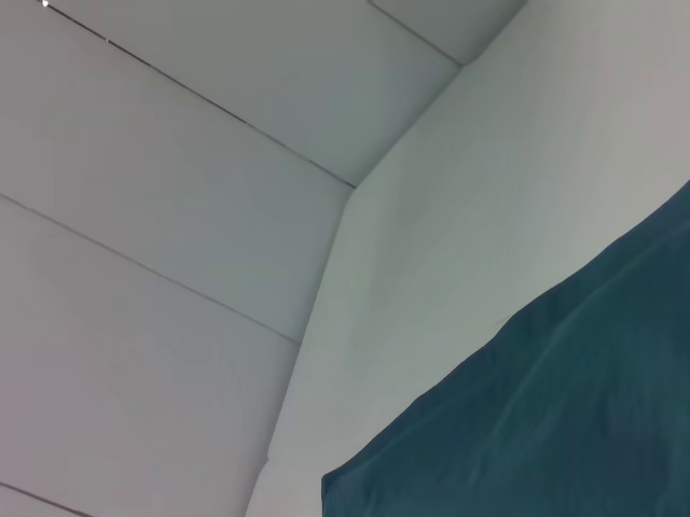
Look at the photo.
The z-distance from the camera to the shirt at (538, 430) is 45.9 cm.
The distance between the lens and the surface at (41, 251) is 101.6 cm.
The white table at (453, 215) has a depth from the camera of 80.9 cm.
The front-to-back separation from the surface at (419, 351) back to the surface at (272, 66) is 49.9 cm.
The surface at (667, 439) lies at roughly 35.8 cm from the camera.
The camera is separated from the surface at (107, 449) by 92.7 cm.
